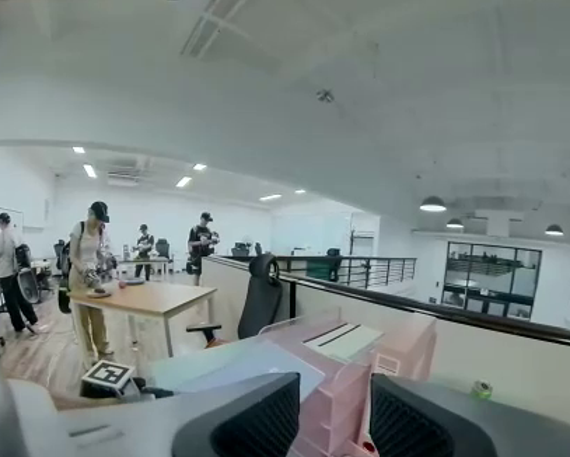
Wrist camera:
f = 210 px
Compare the surface at x=476, y=97 with the surface at x=345, y=185: which one is closer to the camera?
=> The surface at x=476, y=97.
Camera distance of the surface at x=451, y=93? A rough figure will do.
=> 2.3 m.
I'd like the distance from the camera to the surface at x=500, y=118. A rough figure will do.
=> 2.2 m.
Which lies at a shorter distance from the camera: the surface at x=318, y=283 or the surface at x=179, y=346?
=> The surface at x=318, y=283.
